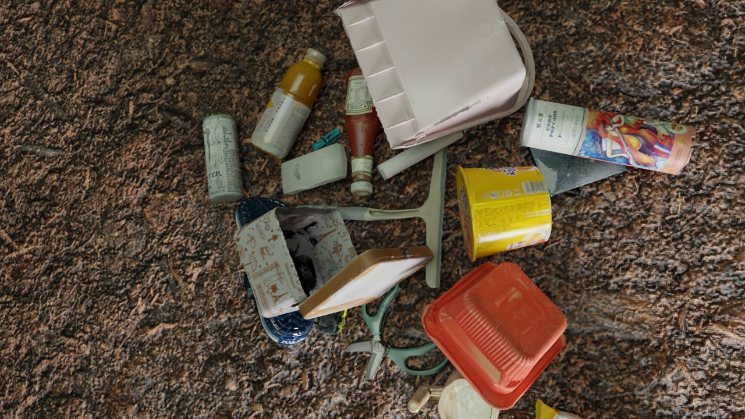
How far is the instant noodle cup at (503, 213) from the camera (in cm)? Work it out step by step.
Edges: (459, 213), (551, 213)
True size ≈ 13.1 cm
Size in pixels = 551 − 459 = 92 px
Focal length ≈ 530 px
Distance = focal length × true size / size in pixels = 530 × 13.1 / 92 = 75.5 cm
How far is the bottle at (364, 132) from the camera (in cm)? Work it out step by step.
Edges: (359, 68), (359, 196)
True size ≈ 20.3 cm
Size in pixels = 196 − 68 = 128 px
Distance = focal length × true size / size in pixels = 530 × 20.3 / 128 = 84.1 cm
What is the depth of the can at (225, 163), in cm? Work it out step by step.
Edges: (218, 114), (227, 202)
True size ≈ 15.2 cm
Size in pixels = √((227 − 218)² + (202 − 114)²) = 88 px
Distance = focal length × true size / size in pixels = 530 × 15.2 / 88 = 91.5 cm
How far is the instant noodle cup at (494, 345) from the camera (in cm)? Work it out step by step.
Edges: (456, 282), (538, 375)
True size ≈ 16.6 cm
Size in pixels = √((538 − 456)² + (375 − 282)²) = 124 px
Distance = focal length × true size / size in pixels = 530 × 16.6 / 124 = 71.0 cm
